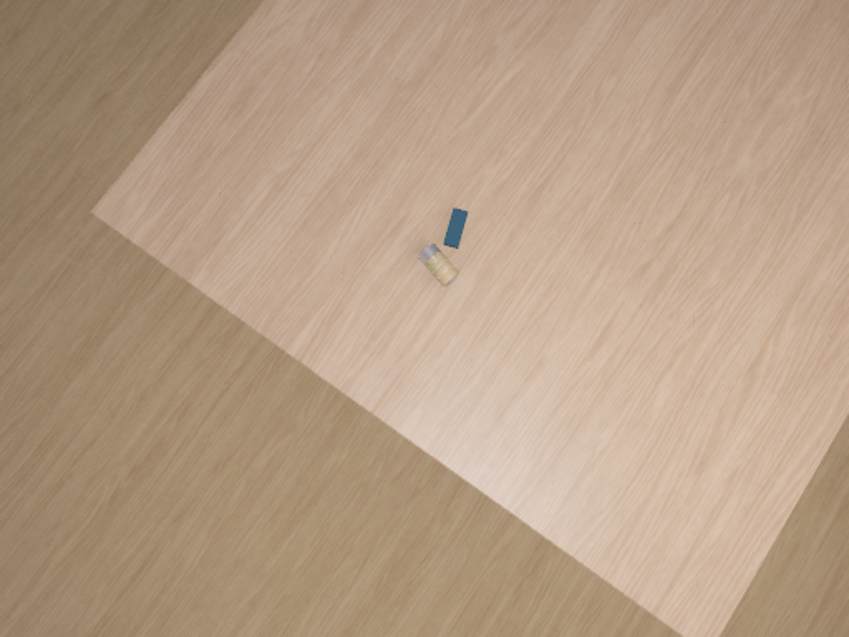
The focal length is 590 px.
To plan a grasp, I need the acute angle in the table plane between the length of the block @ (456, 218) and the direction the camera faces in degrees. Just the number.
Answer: 20
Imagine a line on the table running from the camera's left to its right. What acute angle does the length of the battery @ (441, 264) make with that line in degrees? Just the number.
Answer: 50
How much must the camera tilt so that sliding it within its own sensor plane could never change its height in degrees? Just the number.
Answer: 9
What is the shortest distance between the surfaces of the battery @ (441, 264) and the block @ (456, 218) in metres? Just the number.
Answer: 0.013
